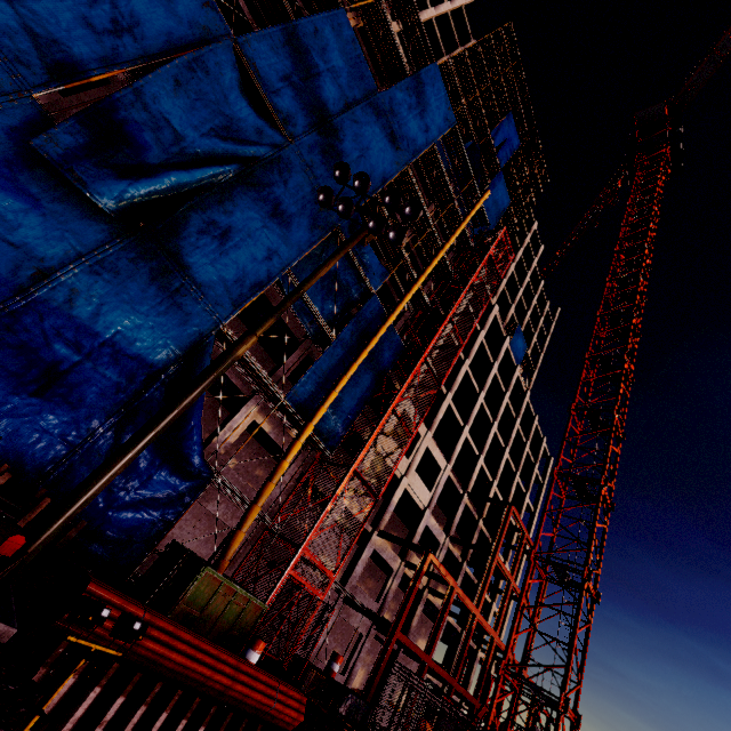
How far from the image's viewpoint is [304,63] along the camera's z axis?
55.1ft

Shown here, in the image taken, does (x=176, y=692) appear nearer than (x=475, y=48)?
Yes

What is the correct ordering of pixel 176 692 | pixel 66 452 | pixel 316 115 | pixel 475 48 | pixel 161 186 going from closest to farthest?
pixel 176 692 < pixel 66 452 < pixel 161 186 < pixel 316 115 < pixel 475 48

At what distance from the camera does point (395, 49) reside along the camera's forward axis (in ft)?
72.8

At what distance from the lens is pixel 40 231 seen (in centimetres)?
1014

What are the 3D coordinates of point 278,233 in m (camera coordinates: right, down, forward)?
(-3.75, -5.66, 15.67)

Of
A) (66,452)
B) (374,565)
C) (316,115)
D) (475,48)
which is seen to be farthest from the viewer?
(475,48)

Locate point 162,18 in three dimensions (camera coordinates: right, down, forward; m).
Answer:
(-6.91, -11.82, 12.46)

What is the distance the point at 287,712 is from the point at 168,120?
17600 millimetres

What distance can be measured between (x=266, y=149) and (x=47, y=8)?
687 cm

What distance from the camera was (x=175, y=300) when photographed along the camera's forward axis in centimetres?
1266

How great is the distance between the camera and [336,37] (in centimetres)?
1825

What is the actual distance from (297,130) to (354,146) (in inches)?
146

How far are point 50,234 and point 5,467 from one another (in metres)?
6.39

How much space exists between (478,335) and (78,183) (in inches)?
1147

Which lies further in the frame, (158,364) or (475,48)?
(475,48)

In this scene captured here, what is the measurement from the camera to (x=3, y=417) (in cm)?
958

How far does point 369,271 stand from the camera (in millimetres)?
19797

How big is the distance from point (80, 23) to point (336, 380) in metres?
14.6

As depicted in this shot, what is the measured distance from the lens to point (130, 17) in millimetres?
11773

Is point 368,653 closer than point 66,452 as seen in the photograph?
No

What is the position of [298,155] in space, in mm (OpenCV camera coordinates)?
(-3014, -9453, 16484)

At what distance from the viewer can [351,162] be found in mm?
18891
